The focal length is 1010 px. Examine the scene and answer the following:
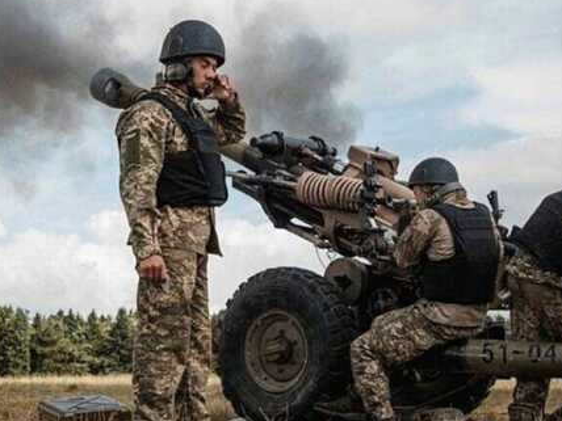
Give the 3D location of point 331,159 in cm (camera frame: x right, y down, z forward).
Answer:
(49, -50, 988)

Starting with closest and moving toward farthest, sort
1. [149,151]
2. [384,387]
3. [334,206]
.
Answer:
[149,151] → [384,387] → [334,206]

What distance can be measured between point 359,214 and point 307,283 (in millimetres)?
960

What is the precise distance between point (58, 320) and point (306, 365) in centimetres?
6887

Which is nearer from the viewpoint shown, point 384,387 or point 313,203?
point 384,387

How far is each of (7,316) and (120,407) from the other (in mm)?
63991

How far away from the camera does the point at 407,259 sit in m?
7.85

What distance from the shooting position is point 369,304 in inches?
344

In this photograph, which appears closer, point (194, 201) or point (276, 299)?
point (194, 201)

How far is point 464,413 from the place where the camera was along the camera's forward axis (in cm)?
910

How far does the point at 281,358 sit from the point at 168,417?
8.04 ft

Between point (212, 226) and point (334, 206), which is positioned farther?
point (334, 206)

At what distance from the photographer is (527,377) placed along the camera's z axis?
25.8 ft

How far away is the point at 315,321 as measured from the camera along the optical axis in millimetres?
8236

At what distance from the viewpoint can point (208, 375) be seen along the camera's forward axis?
21.7 feet

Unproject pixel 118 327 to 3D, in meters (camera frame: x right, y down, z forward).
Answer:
(-11.84, 8.53, 73.67)

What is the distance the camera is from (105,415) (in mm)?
7740

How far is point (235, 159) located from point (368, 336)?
309 centimetres

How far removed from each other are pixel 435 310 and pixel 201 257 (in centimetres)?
217

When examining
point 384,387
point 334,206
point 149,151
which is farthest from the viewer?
point 334,206

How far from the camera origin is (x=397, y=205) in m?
8.78

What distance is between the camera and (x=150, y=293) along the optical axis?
6.25 metres

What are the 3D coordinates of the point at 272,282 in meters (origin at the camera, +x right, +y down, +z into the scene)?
(-0.07, 0.62, 8.64)
